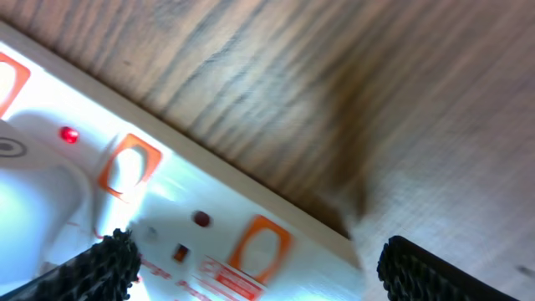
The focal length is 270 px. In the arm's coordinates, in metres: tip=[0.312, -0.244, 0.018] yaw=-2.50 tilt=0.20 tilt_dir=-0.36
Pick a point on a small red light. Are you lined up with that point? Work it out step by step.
Small red light: at (69, 135)
Going straight down, the gripper lands at: (264, 248)
Offset right in the image ≈ -0.068 m
Offset up in the image ≈ 0.039 m
Image right, in the arm's axes = (cos(yaw), sin(yaw)) = (cos(-2.50), sin(-2.50)) = (-0.801, -0.598)
Image up, in the arm's axes = (-sin(yaw), cos(yaw)) = (0.598, -0.801)
Move = offset right × image right + offset up × image up = -0.068 × (-0.801, -0.598) + 0.039 × (0.598, -0.801) = (0.078, 0.009) m
Goal = tip + move = (0.312, -0.244) + (0.078, 0.009) = (0.390, -0.235) m
Length of the move = √(0.078² + 0.009²) = 0.079 m
Lined up (within 0.02 m)? 0.079 ≥ 0.02, so no
